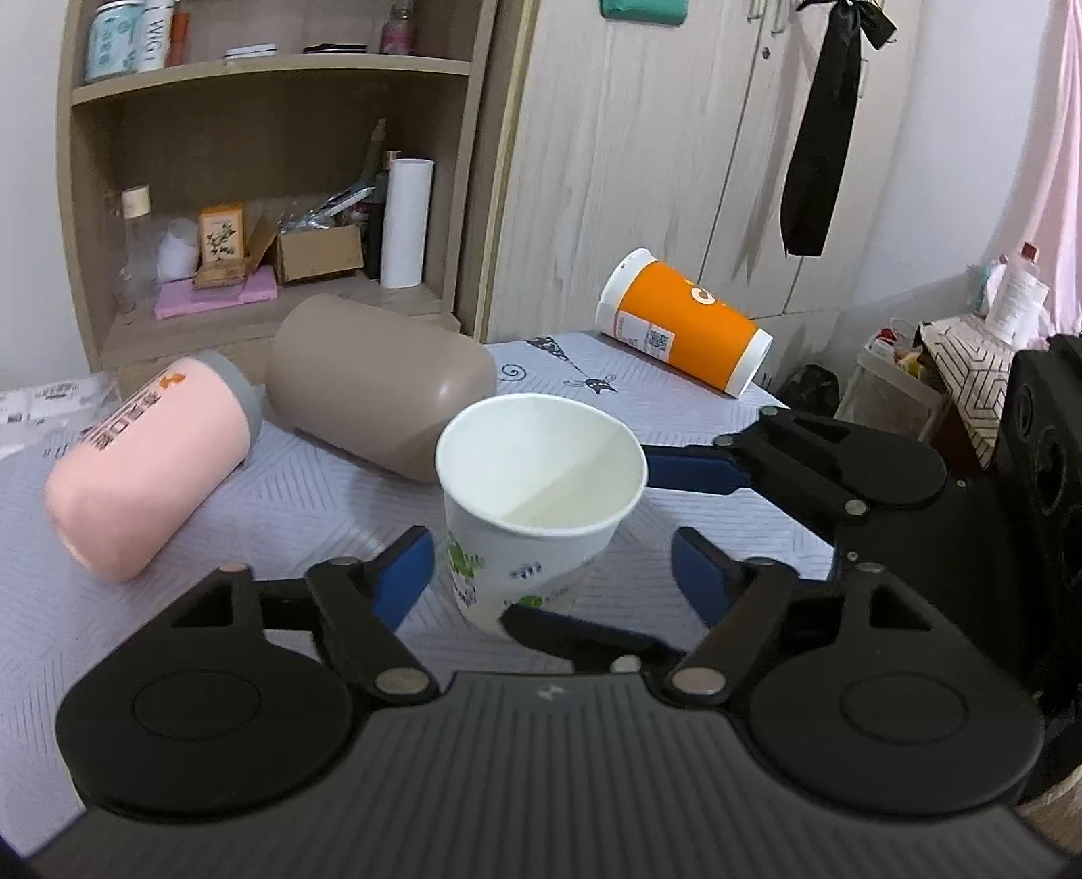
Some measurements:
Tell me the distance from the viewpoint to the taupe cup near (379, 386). The taupe cup near (379, 386) sits about 8.6 inches away.
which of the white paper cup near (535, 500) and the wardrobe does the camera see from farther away Probably the wardrobe.
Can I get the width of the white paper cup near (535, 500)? 2.4 inches, roughly.
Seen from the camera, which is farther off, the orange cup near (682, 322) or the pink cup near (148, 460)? I'd go with the orange cup.
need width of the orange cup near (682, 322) That'd be about 2.8 inches.
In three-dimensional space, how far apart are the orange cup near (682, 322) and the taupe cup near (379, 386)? Approximately 9.9 inches.
